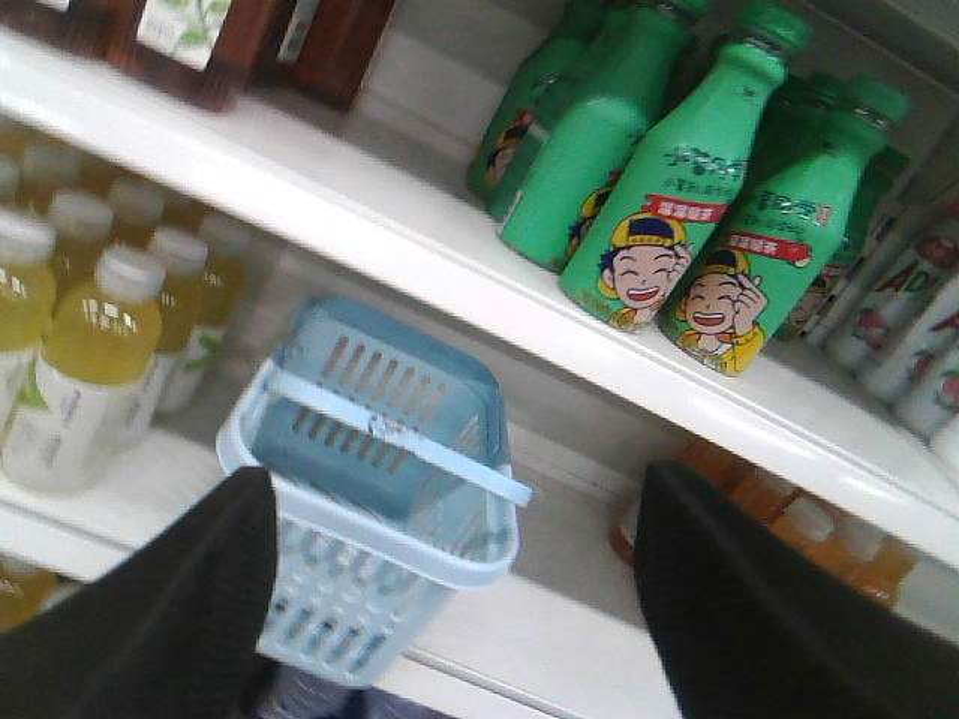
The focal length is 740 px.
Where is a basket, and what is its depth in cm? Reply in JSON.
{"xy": [375, 423], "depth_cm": 41.4}
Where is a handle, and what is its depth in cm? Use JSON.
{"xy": [285, 382], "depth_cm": 41.5}
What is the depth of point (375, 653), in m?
0.486
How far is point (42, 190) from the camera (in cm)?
52.0
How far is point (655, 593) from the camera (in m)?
0.112
